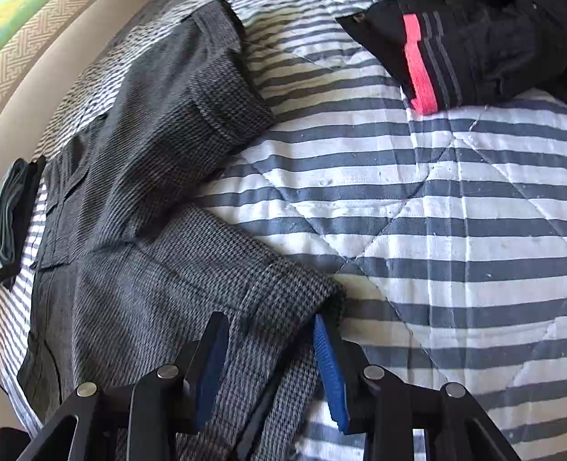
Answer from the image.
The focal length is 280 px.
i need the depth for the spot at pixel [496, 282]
about 10.1 cm

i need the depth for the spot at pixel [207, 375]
about 7.5 cm

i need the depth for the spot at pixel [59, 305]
about 21.4 cm

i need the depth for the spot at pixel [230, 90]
about 14.6 cm

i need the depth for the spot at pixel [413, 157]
about 13.8 cm

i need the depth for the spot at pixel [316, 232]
about 14.6 cm

